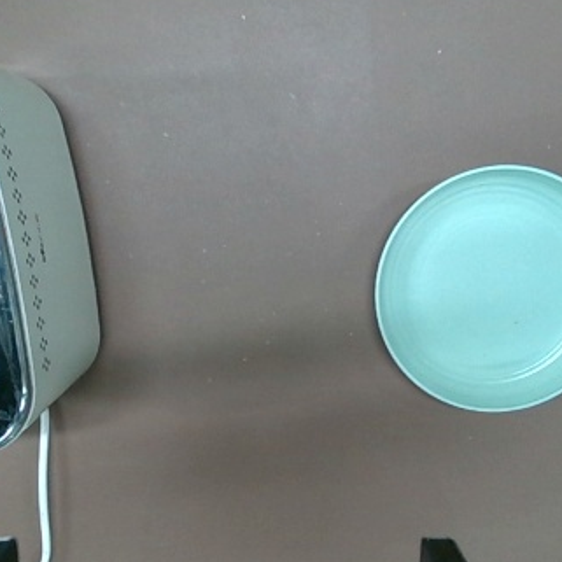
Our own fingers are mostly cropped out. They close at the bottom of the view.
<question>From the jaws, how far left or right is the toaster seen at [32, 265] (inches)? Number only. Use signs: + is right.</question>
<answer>-5</answer>
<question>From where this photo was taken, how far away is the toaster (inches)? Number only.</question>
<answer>16</answer>
